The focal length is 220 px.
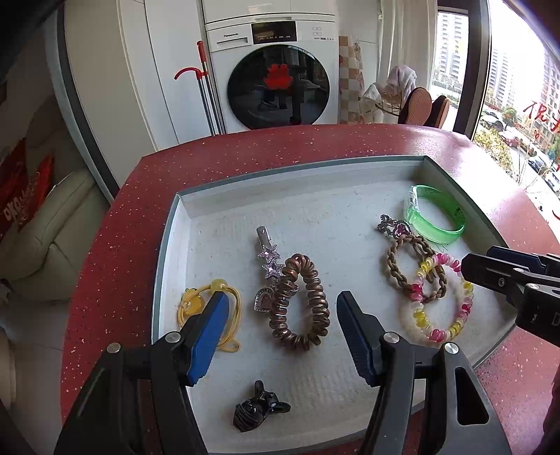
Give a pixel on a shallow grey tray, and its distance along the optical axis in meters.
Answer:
(182, 210), 0.191 meters

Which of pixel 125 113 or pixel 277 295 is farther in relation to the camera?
pixel 125 113

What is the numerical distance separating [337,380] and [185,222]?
0.609ft

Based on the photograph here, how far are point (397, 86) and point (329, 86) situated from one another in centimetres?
35.1

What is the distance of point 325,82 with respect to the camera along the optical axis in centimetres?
84.0

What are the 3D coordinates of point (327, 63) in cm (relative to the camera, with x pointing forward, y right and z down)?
(77.1, 21.7, -85.1)

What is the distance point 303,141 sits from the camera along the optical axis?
30.8 centimetres

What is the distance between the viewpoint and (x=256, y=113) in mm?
928

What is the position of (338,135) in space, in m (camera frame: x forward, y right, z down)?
(0.319, 0.093, -0.171)

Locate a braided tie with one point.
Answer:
(406, 270)

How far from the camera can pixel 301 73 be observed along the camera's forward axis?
31.09 inches

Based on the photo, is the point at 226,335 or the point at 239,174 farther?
the point at 239,174

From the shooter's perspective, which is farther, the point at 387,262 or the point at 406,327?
the point at 387,262

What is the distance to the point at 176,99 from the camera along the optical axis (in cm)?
79.1

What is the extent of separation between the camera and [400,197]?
20.7 cm

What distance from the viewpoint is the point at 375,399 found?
98 millimetres

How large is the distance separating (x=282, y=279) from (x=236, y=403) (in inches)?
3.44

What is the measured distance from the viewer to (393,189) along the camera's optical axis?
0.216m

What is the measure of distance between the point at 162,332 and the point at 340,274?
13.1 cm
